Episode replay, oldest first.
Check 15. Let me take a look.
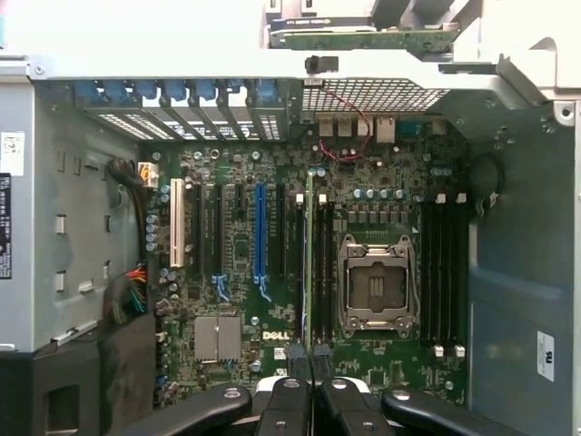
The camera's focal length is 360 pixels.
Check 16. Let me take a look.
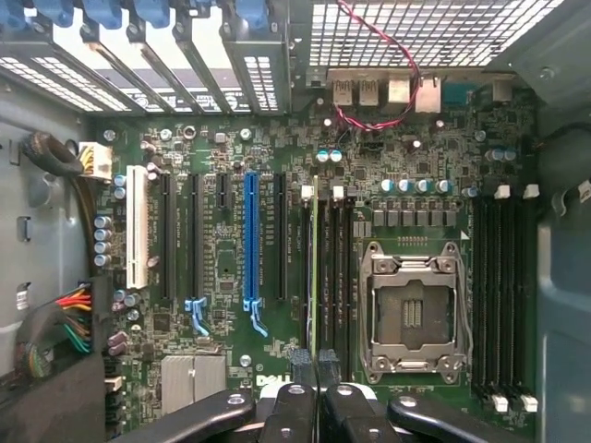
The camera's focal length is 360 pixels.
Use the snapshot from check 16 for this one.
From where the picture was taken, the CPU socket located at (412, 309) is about 26.2 centimetres away.
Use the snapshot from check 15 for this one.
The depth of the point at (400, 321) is 35.3 centimetres.
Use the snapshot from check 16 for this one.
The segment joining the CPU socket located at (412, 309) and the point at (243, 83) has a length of 19.0 centimetres.
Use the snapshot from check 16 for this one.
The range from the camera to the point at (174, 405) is 25.8 centimetres.
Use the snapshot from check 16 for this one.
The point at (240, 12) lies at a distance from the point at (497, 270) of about 23.5 centimetres.
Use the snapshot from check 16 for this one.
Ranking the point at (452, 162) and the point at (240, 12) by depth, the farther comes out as the point at (452, 162).
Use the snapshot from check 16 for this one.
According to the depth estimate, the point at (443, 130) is 26.4 centimetres from the camera.
